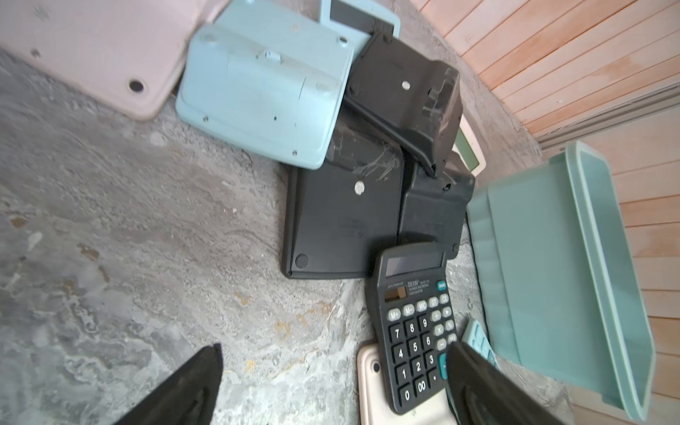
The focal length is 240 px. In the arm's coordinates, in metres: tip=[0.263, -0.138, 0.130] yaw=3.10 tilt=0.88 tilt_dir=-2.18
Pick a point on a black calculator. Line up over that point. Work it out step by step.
Black calculator: at (407, 293)
Spot straight below the gripper: (254, 317)
Offset right in the image ≈ 0.149 m
Offset up in the image ≈ 0.013 m
Image right, in the arm's axes = (cos(yaw), sin(yaw)) = (cos(3.10), sin(3.10)) = (-0.999, 0.042)
Image up, in the arm's axes = (-sin(yaw), cos(yaw)) = (-0.042, -0.999)
Move = offset right × image right + offset up × image up = 0.149 × (-0.999, 0.042) + 0.013 × (-0.042, -0.999) = (-0.149, -0.007) m
New position = tip + move = (0.263, -0.138) + (-0.149, -0.007) = (0.114, -0.145) m
Distance to move = √((-0.149)² + (-0.007)²) = 0.149 m
Lined up before the move (within 0.02 m)? 0.149 ≥ 0.02, so no
